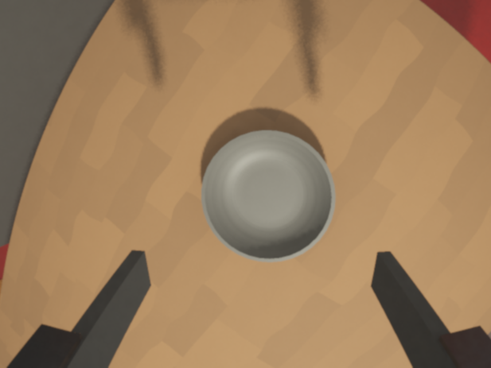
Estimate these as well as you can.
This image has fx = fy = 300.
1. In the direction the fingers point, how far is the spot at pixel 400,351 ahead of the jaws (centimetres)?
Around 8.2 centimetres forward.
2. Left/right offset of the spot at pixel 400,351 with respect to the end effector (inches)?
Approximately 5.7 inches to the right.
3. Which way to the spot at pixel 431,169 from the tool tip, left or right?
Right, no doubt.
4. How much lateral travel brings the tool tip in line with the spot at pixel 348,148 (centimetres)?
Roughly 7.0 centimetres to the right.
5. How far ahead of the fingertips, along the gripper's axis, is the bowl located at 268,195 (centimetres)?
Approx. 11.4 centimetres.
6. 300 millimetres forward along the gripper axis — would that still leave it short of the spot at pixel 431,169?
No
